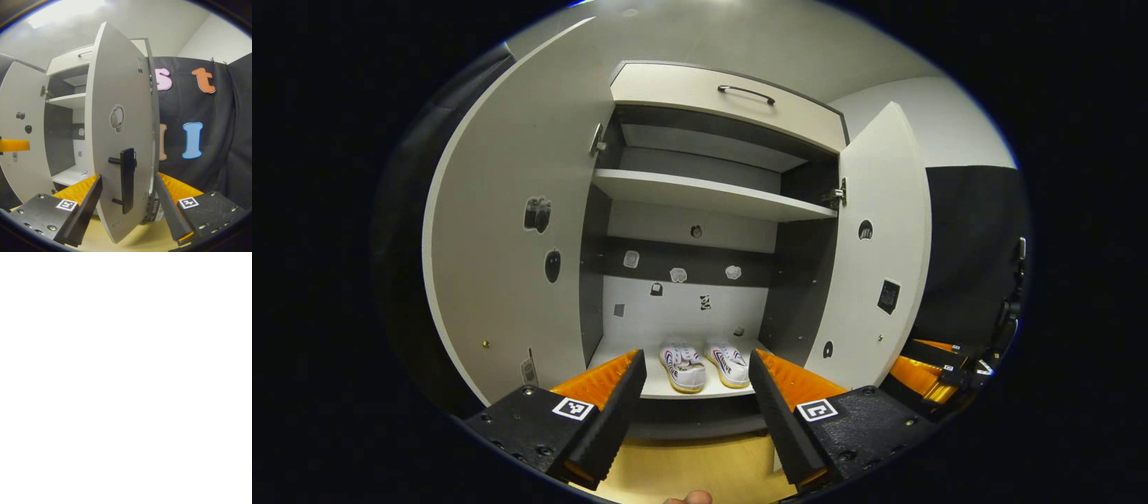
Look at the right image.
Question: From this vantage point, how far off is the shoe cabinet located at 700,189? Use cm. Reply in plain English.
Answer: The camera sees the shoe cabinet located at 700,189 at a depth of 37.3 centimetres.

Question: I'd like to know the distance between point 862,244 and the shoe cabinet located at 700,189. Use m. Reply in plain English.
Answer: A string stretched from point 862,244 to the shoe cabinet located at 700,189 would measure 0.314 metres.

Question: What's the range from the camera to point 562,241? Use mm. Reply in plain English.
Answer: The camera sees point 562,241 at a depth of 231 millimetres.

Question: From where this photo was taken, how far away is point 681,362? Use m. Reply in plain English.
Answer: Point 681,362 appears at a camera distance of 0.455 metres.

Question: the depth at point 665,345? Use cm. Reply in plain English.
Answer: Point 665,345 has a depth from the camera of 50.4 centimetres.

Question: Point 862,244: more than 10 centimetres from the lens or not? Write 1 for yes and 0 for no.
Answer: 1

